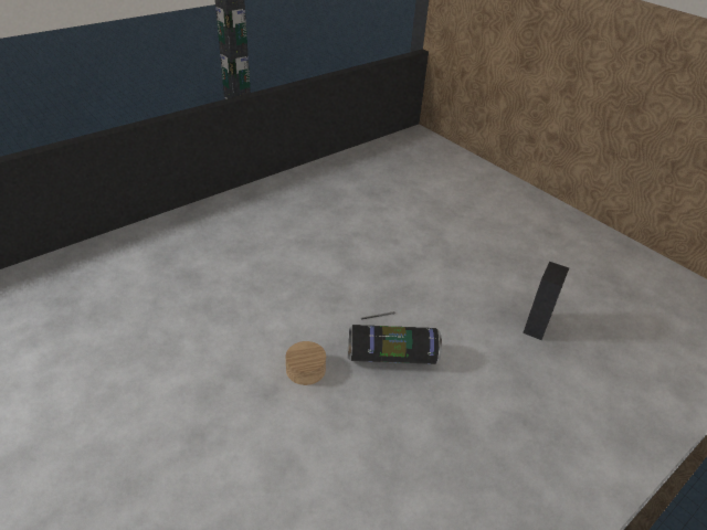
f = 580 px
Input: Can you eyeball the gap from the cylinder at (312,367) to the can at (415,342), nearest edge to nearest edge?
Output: 32 millimeters
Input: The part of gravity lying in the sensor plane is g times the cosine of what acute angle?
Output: 39 deg
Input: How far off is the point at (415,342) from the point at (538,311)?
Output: 205 millimeters
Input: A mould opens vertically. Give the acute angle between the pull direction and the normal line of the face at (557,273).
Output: 0 deg
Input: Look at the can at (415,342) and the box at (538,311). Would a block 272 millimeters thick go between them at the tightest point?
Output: no
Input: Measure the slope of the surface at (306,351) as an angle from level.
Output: 0 deg
